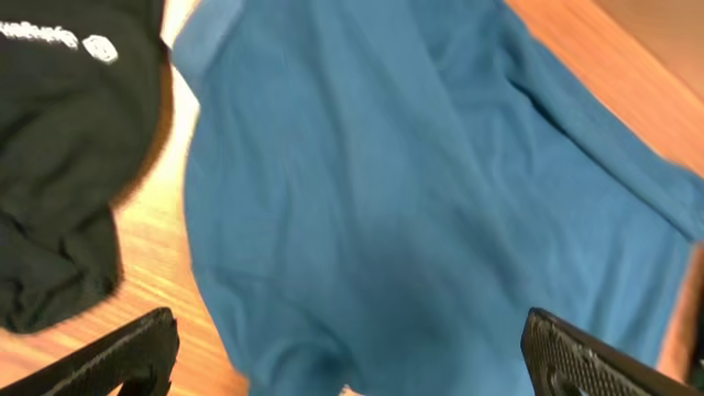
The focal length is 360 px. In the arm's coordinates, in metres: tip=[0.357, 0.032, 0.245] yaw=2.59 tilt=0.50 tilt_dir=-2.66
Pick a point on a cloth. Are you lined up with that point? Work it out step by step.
Cloth: pixel (426, 194)
Spot straight below the gripper: (278, 224)
Gap right in the picture ≈ 0.156 m
Gap up in the picture ≈ 0.030 m
Picture right, in the arm's axes = (cos(yaw), sin(yaw)) = (cos(2.59), sin(2.59)) = (-0.852, 0.524)
Picture up, in the arm's axes = (-sin(yaw), cos(yaw)) = (-0.524, -0.852)
Move = gap right · picture right + gap up · picture up = 0.156 · (-0.852, 0.524) + 0.030 · (-0.524, -0.852) = (-0.149, 0.056) m
New position = tip + move = (0.357, 0.032) + (-0.149, 0.056) = (0.208, 0.088) m
Distance to move = √((-0.149)² + 0.056²) = 0.159 m
Lined up (within 0.02 m)? 0.159 ≥ 0.02, so no
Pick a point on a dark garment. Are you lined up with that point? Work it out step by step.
Dark garment: pixel (81, 50)
Spot straight below the gripper: (278, 224)
Gap right in the picture ≈ -0.153 m
Gap up in the picture ≈ 0.140 m
Picture right, in the arm's axes = (cos(yaw), sin(yaw)) = (cos(2.59), sin(2.59)) = (-0.852, 0.524)
Picture up, in the arm's axes = (-sin(yaw), cos(yaw)) = (-0.524, -0.852)
Move = gap right · picture right + gap up · picture up = -0.153 · (-0.852, 0.524) + 0.140 · (-0.524, -0.852) = (0.057, -0.199) m
New position = tip + move = (0.357, 0.032) + (0.057, -0.199) = (0.414, -0.167) m
Distance to move = √(0.057² + (-0.199)²) = 0.207 m
Lined up (within 0.02 m)? 0.207 ≥ 0.02, so no
